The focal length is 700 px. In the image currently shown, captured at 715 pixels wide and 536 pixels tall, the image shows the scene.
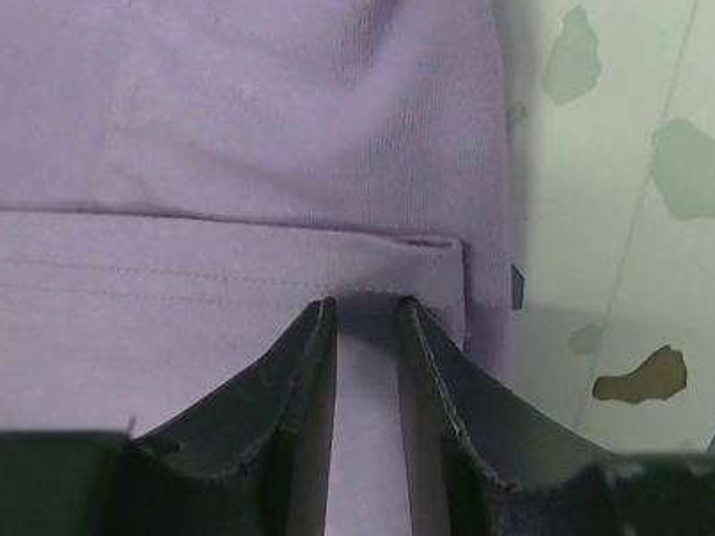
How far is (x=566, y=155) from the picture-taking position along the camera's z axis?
12.9 cm

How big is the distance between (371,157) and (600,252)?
0.05 m

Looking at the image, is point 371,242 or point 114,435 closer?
point 114,435

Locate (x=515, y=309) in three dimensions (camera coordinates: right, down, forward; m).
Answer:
(0.033, 0.008, 0.144)

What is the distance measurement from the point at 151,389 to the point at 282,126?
92mm

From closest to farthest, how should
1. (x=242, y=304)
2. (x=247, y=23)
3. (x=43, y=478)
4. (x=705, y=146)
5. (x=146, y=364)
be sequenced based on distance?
1. (x=43, y=478)
2. (x=705, y=146)
3. (x=247, y=23)
4. (x=242, y=304)
5. (x=146, y=364)

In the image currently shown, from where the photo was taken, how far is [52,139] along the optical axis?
0.591 ft

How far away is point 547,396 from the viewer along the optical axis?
0.482 feet

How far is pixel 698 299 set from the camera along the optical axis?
0.13 metres

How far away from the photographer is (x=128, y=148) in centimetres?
16.9

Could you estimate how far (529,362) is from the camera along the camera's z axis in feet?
0.48

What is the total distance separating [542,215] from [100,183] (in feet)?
0.36

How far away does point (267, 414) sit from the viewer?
87 millimetres

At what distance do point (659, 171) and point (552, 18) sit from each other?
33mm

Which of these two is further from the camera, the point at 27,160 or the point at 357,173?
the point at 27,160

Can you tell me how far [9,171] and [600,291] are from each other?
155 mm

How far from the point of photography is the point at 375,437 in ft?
0.57

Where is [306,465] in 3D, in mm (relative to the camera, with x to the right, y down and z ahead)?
(-6, 22, 80)

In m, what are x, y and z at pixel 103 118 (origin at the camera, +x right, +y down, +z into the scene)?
(-0.062, -0.037, 0.170)

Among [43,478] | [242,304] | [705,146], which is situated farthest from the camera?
[242,304]

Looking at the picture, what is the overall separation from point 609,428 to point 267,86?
0.330 ft

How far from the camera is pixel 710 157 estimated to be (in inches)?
4.68
